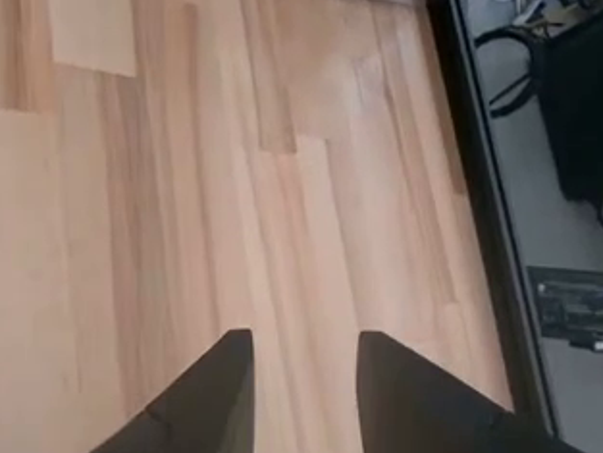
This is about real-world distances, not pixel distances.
The distance of point <582, 346> from point <503, 259> is about 1.00m.
The distance of point <573, 78> from point <397, 118> is about 2.16m.
The distance of point <478, 0> from point <507, 153> is about 0.60m.
The distance between the camera and point <397, 118> comes out to 0.43m.
From the camera, point <478, 0> is more distant than point <419, 324> by 1.99m.
Between point <503, 259> and point <507, 153>, the greater distance from the camera belongs to point <507, 153>.
